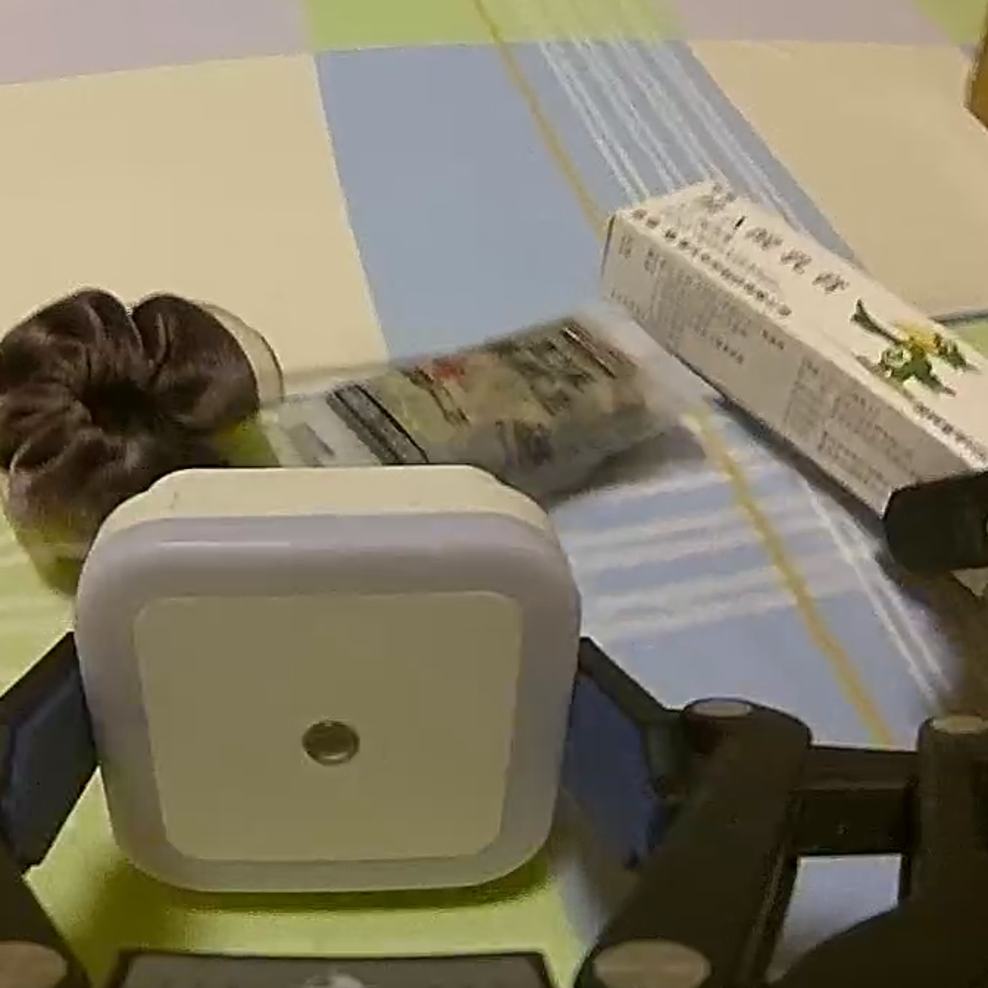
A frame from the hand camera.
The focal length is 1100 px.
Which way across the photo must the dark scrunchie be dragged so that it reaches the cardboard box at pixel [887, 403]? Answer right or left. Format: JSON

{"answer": "right"}

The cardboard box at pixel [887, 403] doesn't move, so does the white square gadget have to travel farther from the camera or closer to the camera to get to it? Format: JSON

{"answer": "farther"}

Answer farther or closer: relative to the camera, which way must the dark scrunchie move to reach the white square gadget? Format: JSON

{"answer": "closer"}

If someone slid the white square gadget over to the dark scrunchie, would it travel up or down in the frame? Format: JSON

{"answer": "up"}

